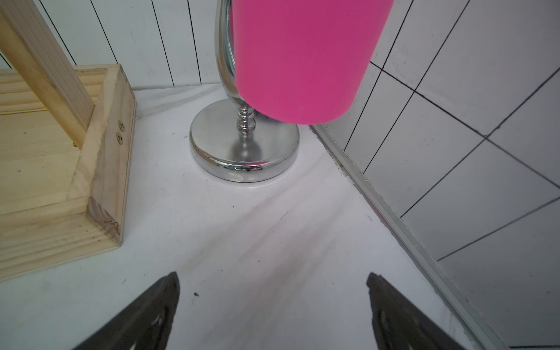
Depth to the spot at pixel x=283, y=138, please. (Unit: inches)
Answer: 10.4
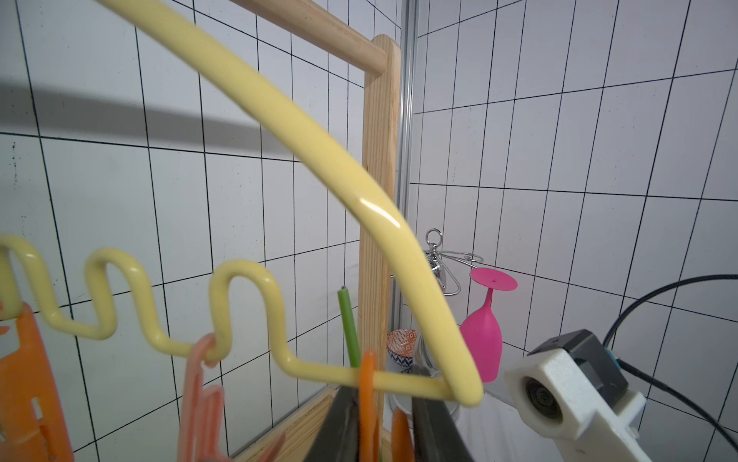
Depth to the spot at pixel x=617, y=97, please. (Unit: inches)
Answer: 16.6
